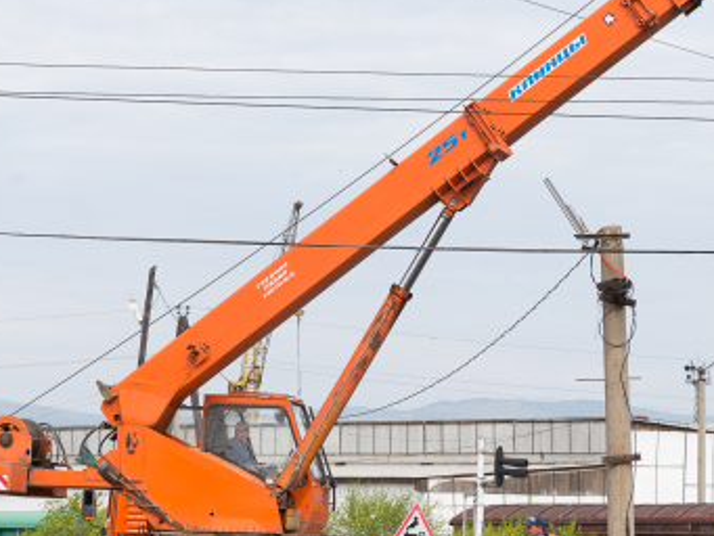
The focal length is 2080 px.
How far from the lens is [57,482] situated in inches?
971

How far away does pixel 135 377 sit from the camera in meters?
24.2

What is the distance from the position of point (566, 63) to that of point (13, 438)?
7812 mm

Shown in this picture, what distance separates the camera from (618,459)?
2762 centimetres

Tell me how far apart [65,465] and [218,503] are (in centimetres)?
224

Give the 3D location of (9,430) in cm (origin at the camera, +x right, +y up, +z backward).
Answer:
(-410, -191, -2455)

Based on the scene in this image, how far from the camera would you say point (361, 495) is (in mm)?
74753

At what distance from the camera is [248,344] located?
2435cm

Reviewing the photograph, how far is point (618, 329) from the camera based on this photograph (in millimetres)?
28277

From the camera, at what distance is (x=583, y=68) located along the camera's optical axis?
23754mm

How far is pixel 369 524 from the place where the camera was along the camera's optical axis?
2283 inches

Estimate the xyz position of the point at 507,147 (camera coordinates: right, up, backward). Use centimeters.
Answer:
(172, 138, -2384)

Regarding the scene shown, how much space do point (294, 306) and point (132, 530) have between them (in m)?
3.24

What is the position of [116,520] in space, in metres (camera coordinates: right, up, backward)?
(-2.88, -3.02, -24.93)

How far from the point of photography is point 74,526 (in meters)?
55.7

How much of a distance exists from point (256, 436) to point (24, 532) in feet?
125
